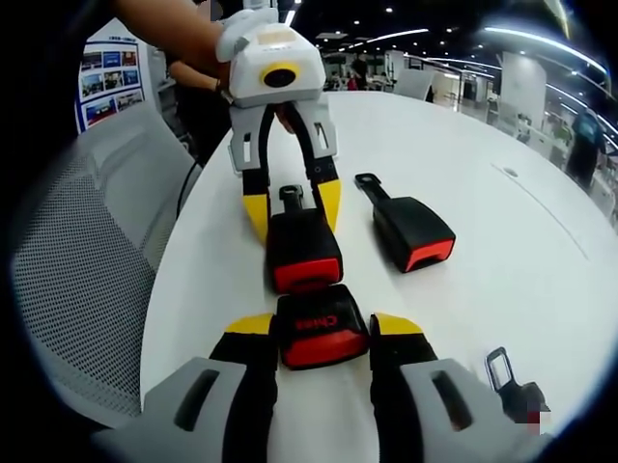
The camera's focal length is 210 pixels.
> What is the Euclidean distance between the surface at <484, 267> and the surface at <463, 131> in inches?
24.9
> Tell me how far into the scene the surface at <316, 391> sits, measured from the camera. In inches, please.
3.7
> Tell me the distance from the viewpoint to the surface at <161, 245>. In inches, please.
8.9
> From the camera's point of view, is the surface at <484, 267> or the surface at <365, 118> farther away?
surface at <365, 118>
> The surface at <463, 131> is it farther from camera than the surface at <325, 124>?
yes
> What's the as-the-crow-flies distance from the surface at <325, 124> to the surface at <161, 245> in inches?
10.2
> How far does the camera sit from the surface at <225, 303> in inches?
5.7
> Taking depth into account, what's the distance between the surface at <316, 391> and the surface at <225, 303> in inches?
3.8
